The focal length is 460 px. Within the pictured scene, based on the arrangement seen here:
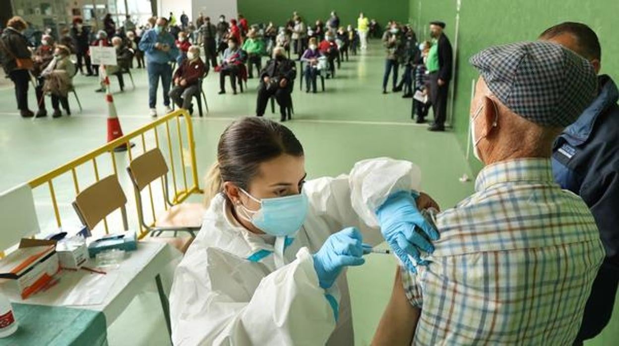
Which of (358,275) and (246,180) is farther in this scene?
(358,275)

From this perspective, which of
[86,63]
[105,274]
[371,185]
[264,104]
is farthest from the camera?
[86,63]

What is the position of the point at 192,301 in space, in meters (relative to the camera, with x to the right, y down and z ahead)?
(-0.27, 0.30, 1.07)

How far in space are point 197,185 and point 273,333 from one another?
11.5 ft

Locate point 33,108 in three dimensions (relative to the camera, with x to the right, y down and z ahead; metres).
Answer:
(-4.86, -1.13, 8.16)

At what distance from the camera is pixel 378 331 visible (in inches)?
40.3

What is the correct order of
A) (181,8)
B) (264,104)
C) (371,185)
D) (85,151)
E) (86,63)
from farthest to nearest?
(181,8) → (86,63) → (264,104) → (85,151) → (371,185)

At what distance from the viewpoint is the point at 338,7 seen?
20516mm

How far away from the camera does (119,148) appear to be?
5746mm

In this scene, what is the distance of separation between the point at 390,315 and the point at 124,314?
7.52 feet

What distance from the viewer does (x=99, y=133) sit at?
6.63 meters

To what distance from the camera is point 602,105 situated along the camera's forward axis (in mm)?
1508

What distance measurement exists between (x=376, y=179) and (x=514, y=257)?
0.57m

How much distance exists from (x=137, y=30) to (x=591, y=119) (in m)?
16.4

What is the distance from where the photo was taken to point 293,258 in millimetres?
1379

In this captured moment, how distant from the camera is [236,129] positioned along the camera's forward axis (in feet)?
4.36

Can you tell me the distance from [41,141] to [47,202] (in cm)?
238

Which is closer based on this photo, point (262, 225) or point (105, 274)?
point (262, 225)

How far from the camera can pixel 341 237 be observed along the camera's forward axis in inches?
44.6

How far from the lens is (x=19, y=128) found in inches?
271

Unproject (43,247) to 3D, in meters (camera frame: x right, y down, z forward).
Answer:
(-1.14, 0.32, 1.98)

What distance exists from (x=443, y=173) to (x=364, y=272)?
2047 millimetres

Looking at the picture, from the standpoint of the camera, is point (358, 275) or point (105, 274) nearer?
point (105, 274)
